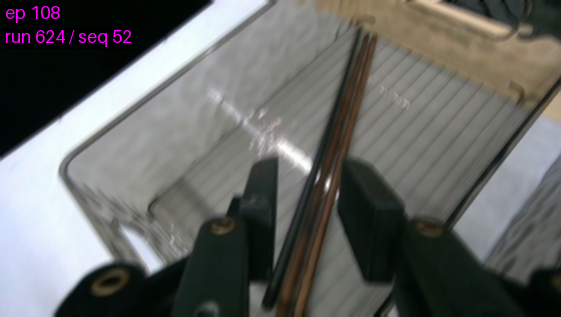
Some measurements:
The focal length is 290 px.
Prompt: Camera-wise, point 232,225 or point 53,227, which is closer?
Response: point 232,225

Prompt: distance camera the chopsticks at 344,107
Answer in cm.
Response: about 22.3 cm

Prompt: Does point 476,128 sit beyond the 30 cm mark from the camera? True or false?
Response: false

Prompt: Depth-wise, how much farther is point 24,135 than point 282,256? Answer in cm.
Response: about 13.3 cm

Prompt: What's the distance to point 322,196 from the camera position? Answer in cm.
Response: about 19.6 cm

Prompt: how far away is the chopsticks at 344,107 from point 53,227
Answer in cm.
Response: about 24.2 cm

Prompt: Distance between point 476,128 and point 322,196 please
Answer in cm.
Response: about 12.1 cm

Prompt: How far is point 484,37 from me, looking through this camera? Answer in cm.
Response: about 20.4 cm

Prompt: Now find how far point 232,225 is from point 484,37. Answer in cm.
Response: about 23.2 cm

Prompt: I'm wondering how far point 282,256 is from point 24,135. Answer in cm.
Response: about 32.5 cm

